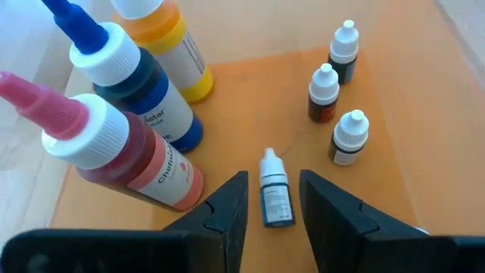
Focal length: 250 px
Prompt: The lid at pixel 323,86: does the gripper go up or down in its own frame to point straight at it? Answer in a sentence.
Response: Go up.

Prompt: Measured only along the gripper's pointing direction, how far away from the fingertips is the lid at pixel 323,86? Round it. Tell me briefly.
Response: Approx. 5 centimeters.

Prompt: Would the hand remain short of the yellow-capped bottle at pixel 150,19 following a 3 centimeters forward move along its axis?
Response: yes

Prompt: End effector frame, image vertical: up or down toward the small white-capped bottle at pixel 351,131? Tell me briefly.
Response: Up, in the camera frame.

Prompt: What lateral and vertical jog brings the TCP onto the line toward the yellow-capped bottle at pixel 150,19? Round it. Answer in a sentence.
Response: Adjust 6 centimeters left and 7 centimeters up.

